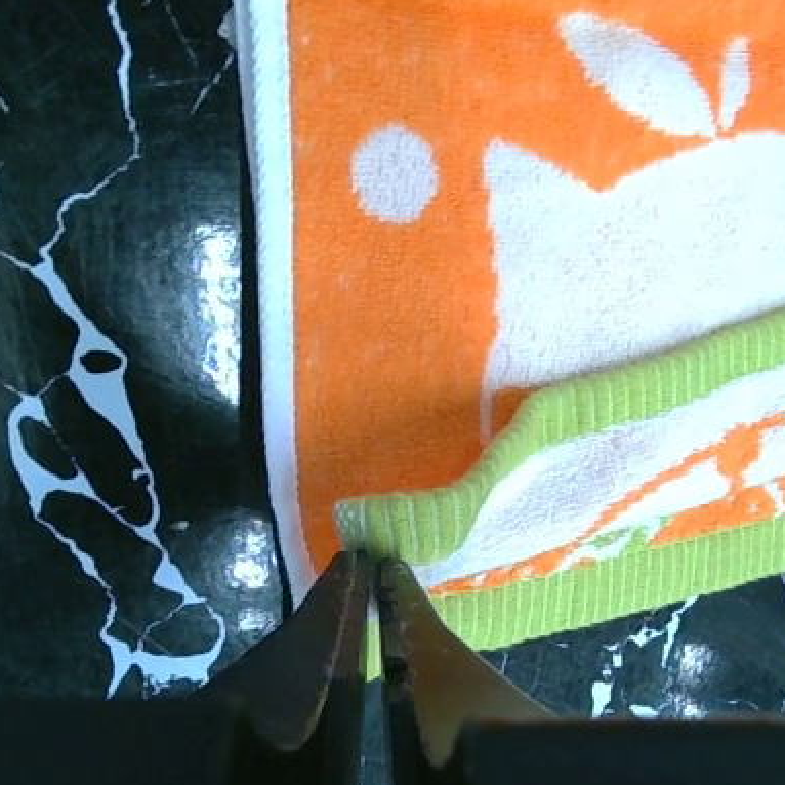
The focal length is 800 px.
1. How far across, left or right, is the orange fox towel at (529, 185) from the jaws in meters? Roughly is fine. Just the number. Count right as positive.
0.03
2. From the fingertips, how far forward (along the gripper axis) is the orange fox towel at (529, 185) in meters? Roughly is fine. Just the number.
0.07
